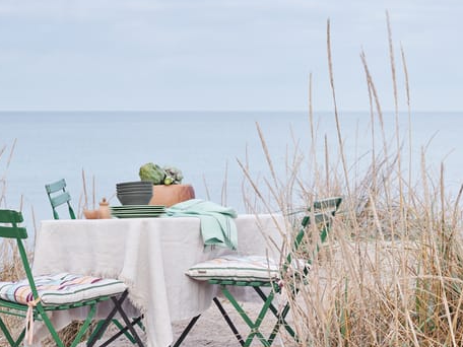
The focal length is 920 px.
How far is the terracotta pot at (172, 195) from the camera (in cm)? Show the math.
Edge pixels: (151, 197), (195, 195)
Real size ≈ 23.6 cm
Size in the image = √((195 - 151)² + (197 - 195)²) = 44 px
Depth = focal length × real size / size in the image = 920 × 23.6 / 44 = 493.5 cm
